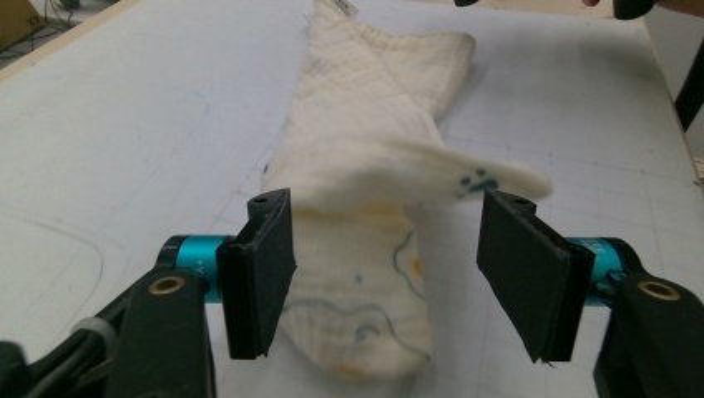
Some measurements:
(1) What's the distance to the point at 238,296 from the camera position?
Solution: 7.0cm
(2) the depth at the cloth at 366,106?
Solution: 20.1cm
(3) From this vantage point, how far off is the point at 135,269?
Solution: 17.8cm
(4) Distance of the point at 301,219 from the lens?
Solution: 14.8cm
